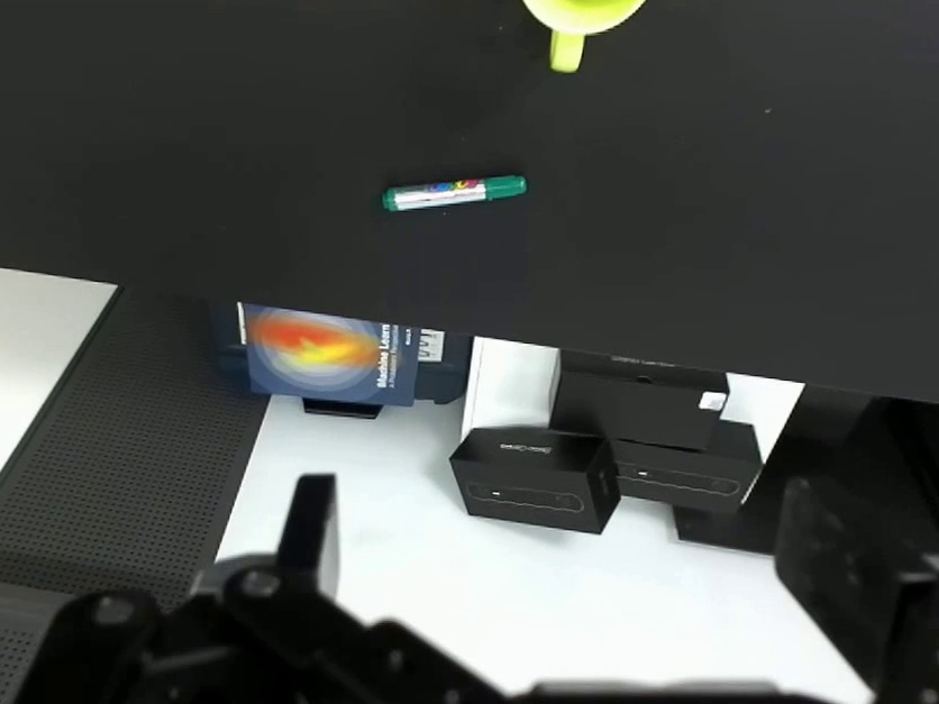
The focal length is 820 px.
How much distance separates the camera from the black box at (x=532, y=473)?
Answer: The black box at (x=532, y=473) sits about 105.2 cm away.
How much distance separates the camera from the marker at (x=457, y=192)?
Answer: The marker at (x=457, y=192) sits about 68.3 cm away.
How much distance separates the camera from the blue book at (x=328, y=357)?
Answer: The blue book at (x=328, y=357) sits about 113.8 cm away.
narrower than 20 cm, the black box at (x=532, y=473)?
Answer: Yes
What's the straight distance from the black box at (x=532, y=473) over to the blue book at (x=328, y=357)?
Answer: Roughly 32.2 cm in a straight line.
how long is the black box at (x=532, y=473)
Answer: Best guess, 21.7 cm.
